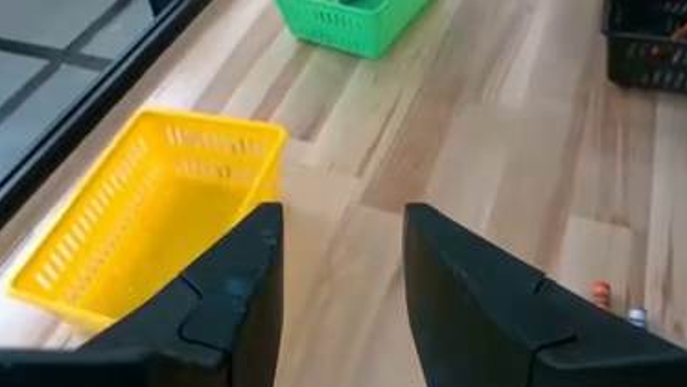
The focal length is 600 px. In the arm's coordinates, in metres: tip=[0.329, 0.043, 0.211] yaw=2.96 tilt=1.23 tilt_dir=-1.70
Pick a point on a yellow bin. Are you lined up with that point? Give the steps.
Yellow bin: at (153, 209)
Where the gripper would land if it went straight down: below the image
Offset right in the image: about -0.142 m
Offset up in the image: about 0.210 m
Image right, in the arm's axes = (cos(yaw), sin(yaw)) = (cos(2.96), sin(2.96)) = (-0.984, 0.181)
Image up, in the arm's axes = (-sin(yaw), cos(yaw)) = (-0.181, -0.984)
Move = offset right * image right + offset up * image up = -0.142 * (-0.984, 0.181) + 0.210 * (-0.181, -0.984) = (0.102, -0.232) m
Target = tip + move = (0.329, 0.043) + (0.102, -0.232) = (0.431, -0.189) m
Length of the move = sqrt(0.102^2 + (-0.232)^2) = 0.253 m
Lined up (within 0.02 m)? 0.253 >= 0.02, so no
